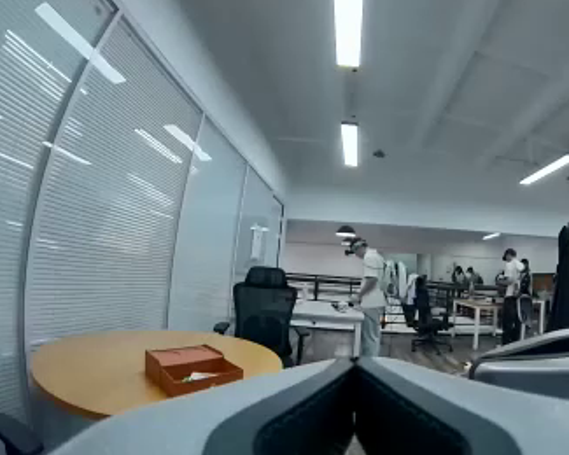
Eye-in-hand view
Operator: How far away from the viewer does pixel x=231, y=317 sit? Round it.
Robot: ~3.2 m
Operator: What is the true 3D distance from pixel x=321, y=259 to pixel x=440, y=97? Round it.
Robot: ~3.9 m
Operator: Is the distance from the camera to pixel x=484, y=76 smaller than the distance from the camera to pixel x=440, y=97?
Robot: yes
